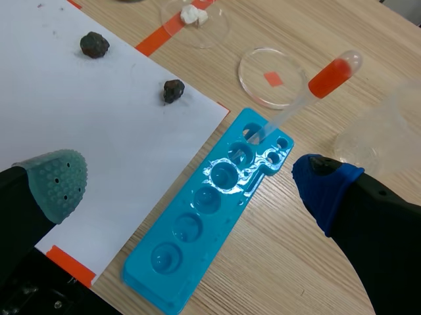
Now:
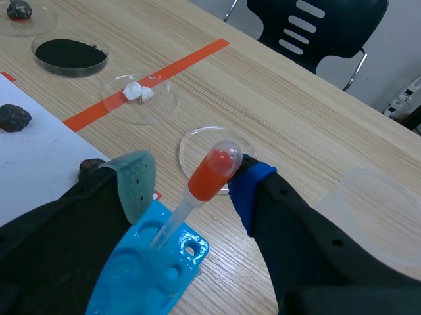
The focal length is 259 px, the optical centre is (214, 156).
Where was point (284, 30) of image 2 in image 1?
out of view
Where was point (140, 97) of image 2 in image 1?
[197, 20]
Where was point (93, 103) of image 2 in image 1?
[155, 28]
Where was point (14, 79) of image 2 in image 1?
[80, 6]
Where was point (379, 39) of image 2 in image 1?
out of view
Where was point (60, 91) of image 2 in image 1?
[124, 17]
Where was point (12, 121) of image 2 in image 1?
[97, 47]
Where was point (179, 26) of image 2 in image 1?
out of view
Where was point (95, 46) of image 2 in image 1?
out of view
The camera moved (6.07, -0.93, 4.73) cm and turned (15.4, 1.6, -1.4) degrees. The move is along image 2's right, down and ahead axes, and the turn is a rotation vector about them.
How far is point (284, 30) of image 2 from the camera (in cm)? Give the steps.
Same point in image 1: out of view, so can't triangulate
Estimated depth ≈ 97.1 cm
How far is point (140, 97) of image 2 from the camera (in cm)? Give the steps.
Same point in image 1: (197, 20)
Lens distortion: small
Without the rotation = (197, 20) rotated by (-15.4, -1.6, 1.4) degrees = (194, 99)
Disparity in x = 194 - 140 = 54 px
Pixels from centre = 194 - 214 = -20 px
Depth = (focal length × move right - pixels from centre × move ahead) / disparity = (259 × 6.07 - (-20) × 4.73) / 54 = (1572.13 - (-94.6)) / 54 = 1666.73 / 54 = 30.9 cm
